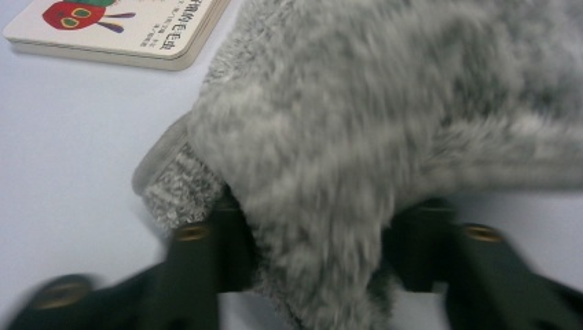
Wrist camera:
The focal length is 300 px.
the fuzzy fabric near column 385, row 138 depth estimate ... 71 millimeters.
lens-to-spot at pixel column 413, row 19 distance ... 70 millimeters.
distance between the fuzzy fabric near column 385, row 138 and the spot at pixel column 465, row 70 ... 26 millimeters.
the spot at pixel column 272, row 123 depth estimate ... 75 millimeters.
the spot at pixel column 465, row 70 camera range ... 72 millimeters.
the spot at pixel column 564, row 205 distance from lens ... 122 millimeters.
